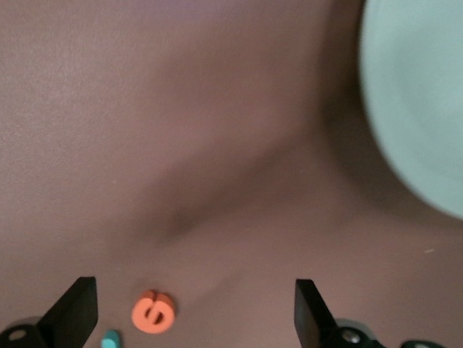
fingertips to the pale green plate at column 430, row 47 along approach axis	2.8 cm.
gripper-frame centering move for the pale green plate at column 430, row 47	Right: 12.3 cm, up: 11.9 cm.
